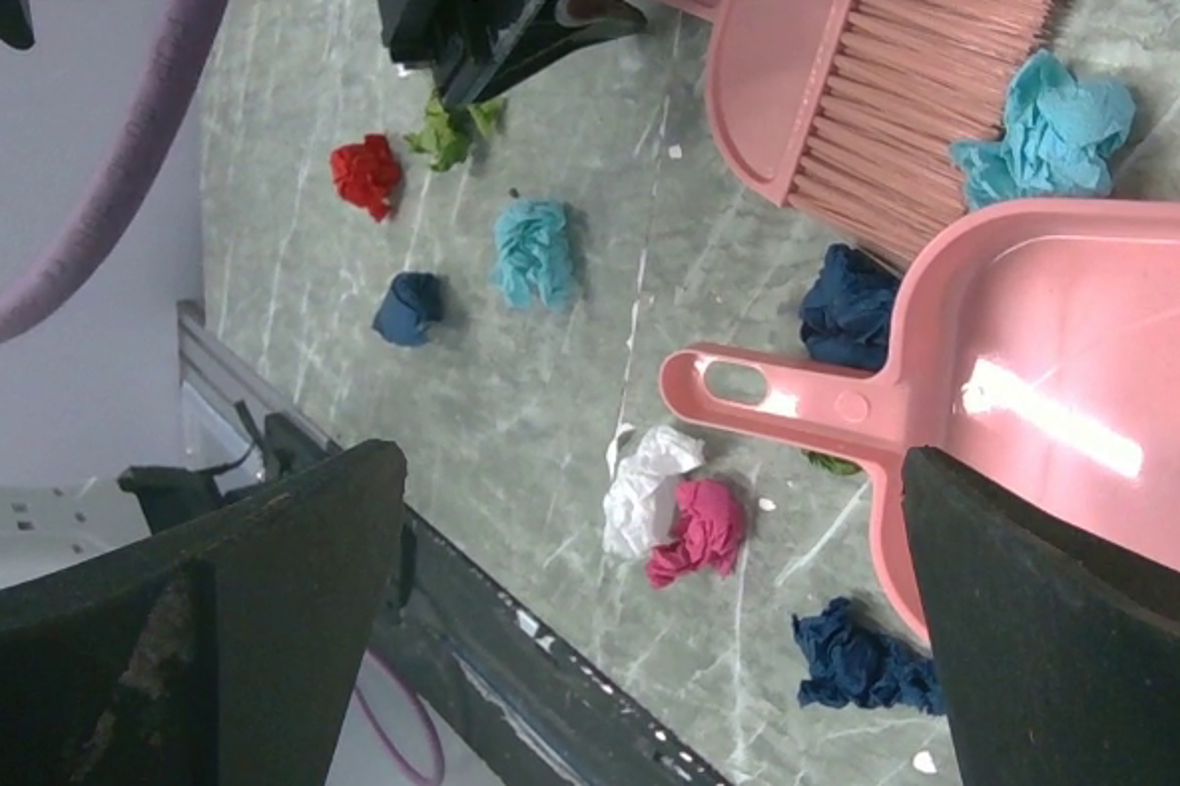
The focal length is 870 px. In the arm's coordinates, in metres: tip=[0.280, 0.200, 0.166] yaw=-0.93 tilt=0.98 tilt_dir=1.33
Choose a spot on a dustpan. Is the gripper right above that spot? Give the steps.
Dustpan: pixel (1173, 360)
Going straight down, the gripper lands at: (1022, 346)
Gap right in the picture ≈ 0.041 m
Gap up in the picture ≈ 0.001 m
Picture right, in the arm's axes = (cos(yaw), sin(yaw)) = (cos(-0.93), sin(-0.93)) = (0.598, -0.802)
Picture up, in the arm's axes = (-sin(yaw), cos(yaw)) = (0.802, 0.598)
Move = gap right × picture right + gap up × picture up = 0.041 × (0.598, -0.802) + 0.001 × (0.802, 0.598) = (0.025, -0.032) m
New position = tip + move = (0.280, 0.200) + (0.025, -0.032) = (0.305, 0.168) m
Length of the move = √(0.025² + (-0.032)²) = 0.041 m
Lined up (within 0.02 m)? 0.041 ≥ 0.02, so no
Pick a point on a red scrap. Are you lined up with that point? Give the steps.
Red scrap: pixel (363, 160)
Going straight down, the gripper lands at: (1022, 346)
Gap right in the picture ≈ -0.354 m
Gap up in the picture ≈ 0.066 m
Picture right, in the arm's axes = (cos(yaw), sin(yaw)) = (cos(-0.93), sin(-0.93)) = (0.598, -0.802)
Picture up, in the arm's axes = (-sin(yaw), cos(yaw)) = (0.802, 0.598)
Move = gap right × picture right + gap up × picture up = -0.354 × (0.598, -0.802) + 0.066 × (0.802, 0.598) = (-0.159, 0.323) m
New position = tip + move = (0.280, 0.200) + (-0.159, 0.323) = (0.121, 0.523) m
Length of the move = √((-0.159)² + 0.323²) = 0.360 m
Lined up (within 0.02 m)? 0.360 ≥ 0.02, so no
